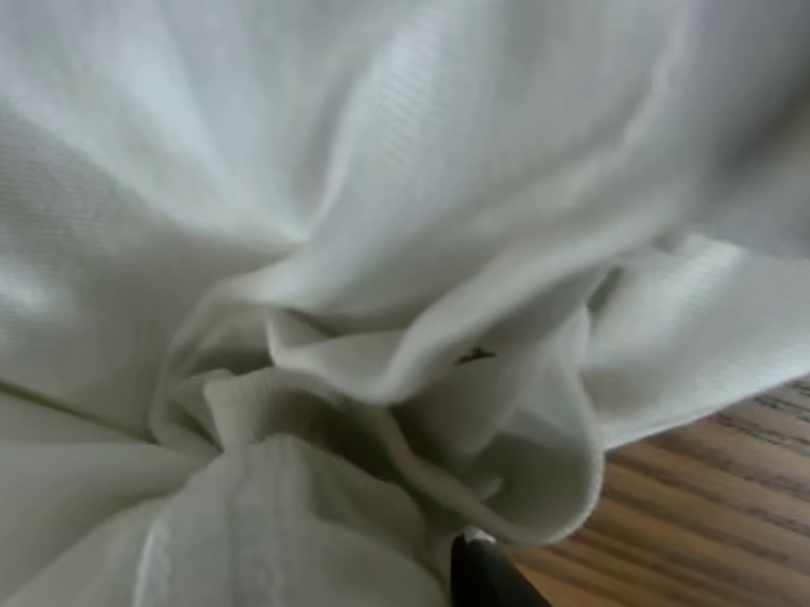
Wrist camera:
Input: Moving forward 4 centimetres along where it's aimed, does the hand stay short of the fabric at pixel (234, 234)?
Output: No
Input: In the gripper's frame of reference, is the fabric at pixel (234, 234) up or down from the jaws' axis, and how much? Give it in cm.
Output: 3.9 centimetres up
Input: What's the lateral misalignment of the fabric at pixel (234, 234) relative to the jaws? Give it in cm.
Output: 2.0 centimetres left
